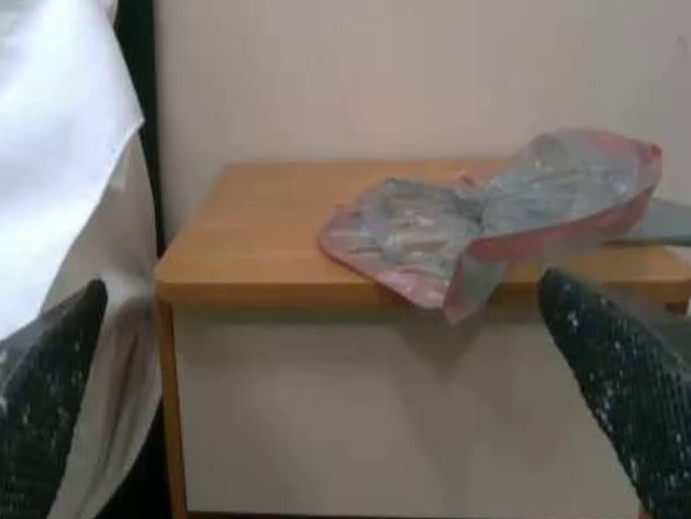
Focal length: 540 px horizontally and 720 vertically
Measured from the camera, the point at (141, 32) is 636 mm away.
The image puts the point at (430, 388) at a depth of 433 mm.
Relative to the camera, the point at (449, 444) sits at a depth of 446 mm.
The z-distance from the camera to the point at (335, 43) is 681 mm.
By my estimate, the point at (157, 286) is 398 mm from the camera.
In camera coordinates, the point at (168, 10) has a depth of 660 mm.
